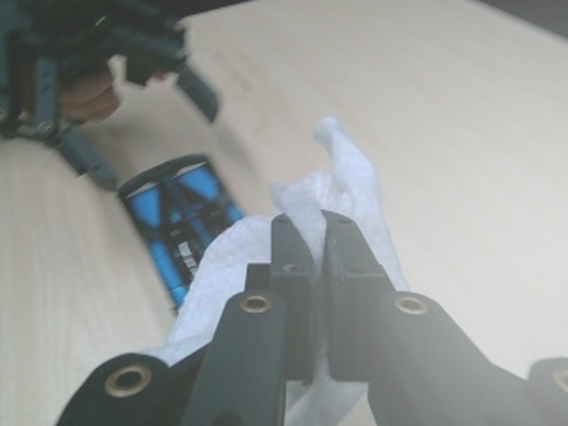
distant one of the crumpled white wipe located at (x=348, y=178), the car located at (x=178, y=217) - the car
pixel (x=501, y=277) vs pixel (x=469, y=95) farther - pixel (x=469, y=95)
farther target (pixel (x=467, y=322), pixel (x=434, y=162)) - pixel (x=434, y=162)
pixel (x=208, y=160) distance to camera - 27 cm
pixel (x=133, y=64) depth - 25 cm
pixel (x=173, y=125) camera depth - 34 cm
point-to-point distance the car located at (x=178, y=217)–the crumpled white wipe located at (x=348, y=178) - 14 cm
